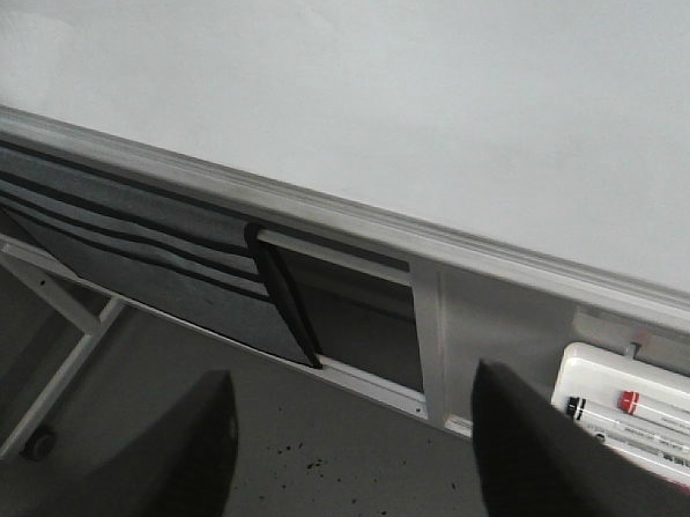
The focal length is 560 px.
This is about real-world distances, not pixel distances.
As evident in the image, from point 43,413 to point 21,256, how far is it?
1.361ft

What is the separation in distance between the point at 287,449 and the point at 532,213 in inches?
36.54

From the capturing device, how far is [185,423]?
0.292 ft

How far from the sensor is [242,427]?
1.128 meters

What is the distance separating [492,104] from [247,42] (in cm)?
13.1

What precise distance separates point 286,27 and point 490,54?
10.3 cm

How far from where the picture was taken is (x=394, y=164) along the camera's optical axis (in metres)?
0.284

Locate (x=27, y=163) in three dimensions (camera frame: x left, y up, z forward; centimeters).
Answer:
(30.4, 9.1, 55.2)

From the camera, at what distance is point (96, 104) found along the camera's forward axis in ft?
1.186

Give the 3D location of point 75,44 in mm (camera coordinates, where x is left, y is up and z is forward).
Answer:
(163, 130, 348)

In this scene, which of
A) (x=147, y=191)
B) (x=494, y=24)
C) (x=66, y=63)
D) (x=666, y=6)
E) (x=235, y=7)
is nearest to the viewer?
(x=666, y=6)

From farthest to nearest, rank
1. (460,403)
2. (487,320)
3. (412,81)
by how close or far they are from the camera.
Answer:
(460,403) → (487,320) → (412,81)

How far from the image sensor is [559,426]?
8.7cm

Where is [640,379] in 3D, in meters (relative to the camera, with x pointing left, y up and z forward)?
(-0.193, -0.079, 0.370)

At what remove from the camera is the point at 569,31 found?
0.223 metres

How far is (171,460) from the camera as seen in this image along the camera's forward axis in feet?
0.262

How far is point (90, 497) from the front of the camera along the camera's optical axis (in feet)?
0.232

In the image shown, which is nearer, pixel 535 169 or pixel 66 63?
pixel 535 169

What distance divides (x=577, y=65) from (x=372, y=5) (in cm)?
9.3

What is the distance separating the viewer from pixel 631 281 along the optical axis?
0.834 feet

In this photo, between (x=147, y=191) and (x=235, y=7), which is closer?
(x=235, y=7)

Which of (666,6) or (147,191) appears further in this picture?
(147,191)

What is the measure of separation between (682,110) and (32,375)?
1.351 m
